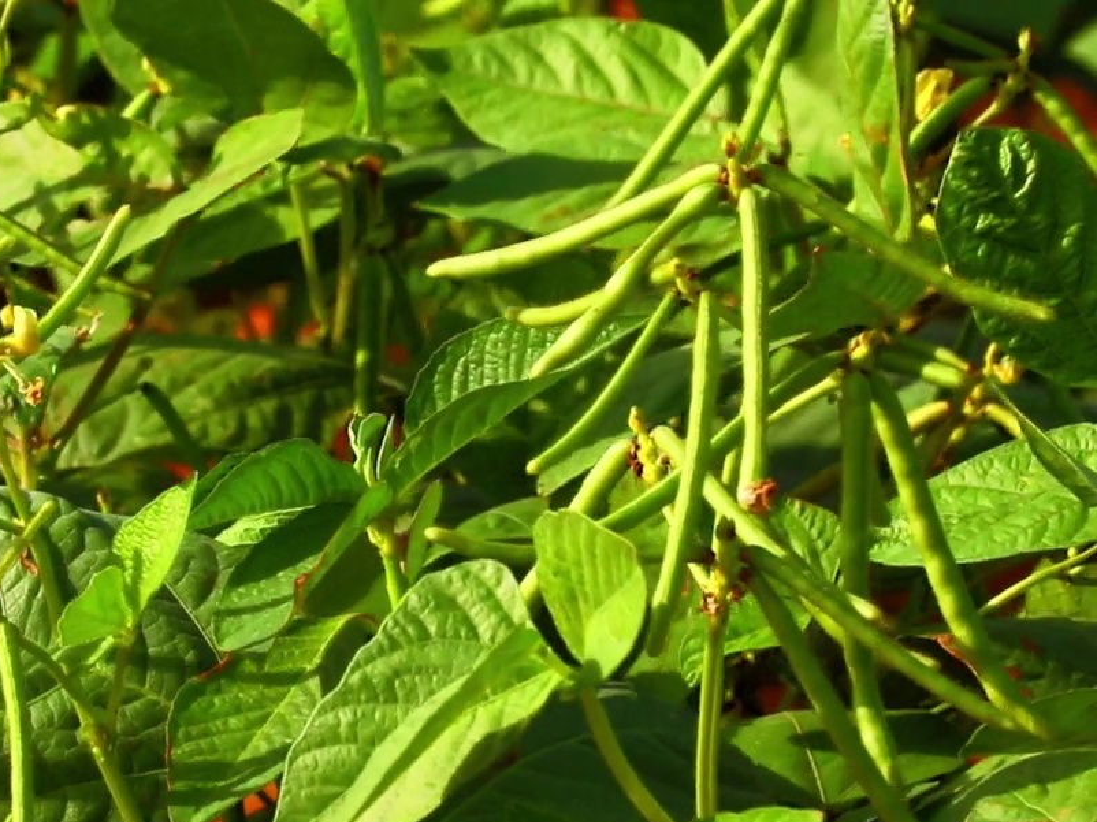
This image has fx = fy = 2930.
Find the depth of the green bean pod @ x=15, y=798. about 59.9 cm
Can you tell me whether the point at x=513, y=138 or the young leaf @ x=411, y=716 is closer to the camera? the young leaf @ x=411, y=716
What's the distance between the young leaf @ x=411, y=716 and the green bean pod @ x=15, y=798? about 9.4 cm
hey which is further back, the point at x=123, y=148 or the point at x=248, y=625 the point at x=123, y=148
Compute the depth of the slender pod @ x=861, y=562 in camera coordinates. about 61.6 cm
